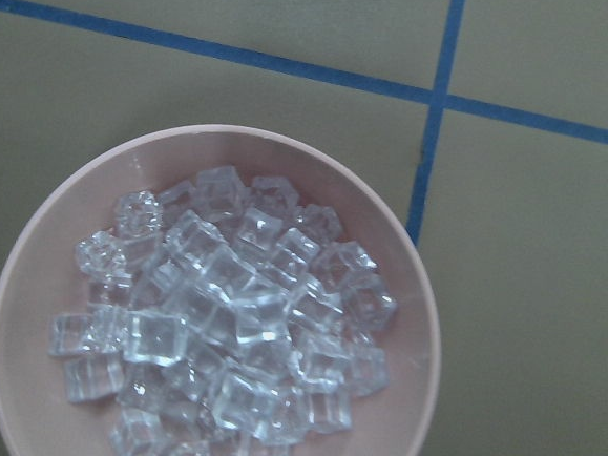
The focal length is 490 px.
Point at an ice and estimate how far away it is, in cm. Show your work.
Pixel: (93, 376)
Endpoints: (65, 381), (122, 372)
Size in the image = √((122 − 65)² + (381 − 372)²) = 58 px
Real size ≈ 2.9 cm
Distance = focal length × real size / size in the image = 490 × 2.9 / 58 = 24.5 cm
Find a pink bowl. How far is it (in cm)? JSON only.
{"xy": [39, 287], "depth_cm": 24.1}
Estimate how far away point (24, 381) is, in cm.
23.2
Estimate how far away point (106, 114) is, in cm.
31.7
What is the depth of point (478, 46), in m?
0.327
